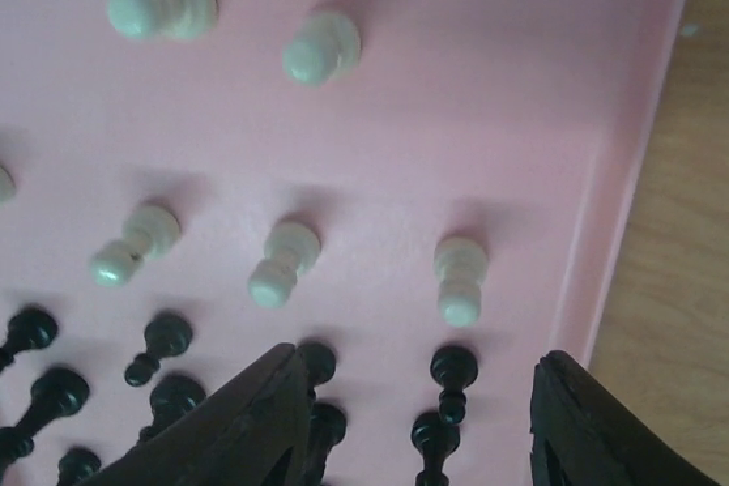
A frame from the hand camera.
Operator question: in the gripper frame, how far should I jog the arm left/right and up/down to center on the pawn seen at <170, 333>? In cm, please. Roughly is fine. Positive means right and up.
(-8, -4)
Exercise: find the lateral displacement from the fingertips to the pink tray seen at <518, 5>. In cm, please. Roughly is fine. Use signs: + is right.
2
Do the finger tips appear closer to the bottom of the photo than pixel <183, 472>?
no
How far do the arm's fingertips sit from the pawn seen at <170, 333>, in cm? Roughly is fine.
11
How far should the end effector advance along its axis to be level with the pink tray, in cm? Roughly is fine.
6
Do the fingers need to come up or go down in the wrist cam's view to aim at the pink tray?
up
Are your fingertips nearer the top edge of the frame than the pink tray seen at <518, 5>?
no
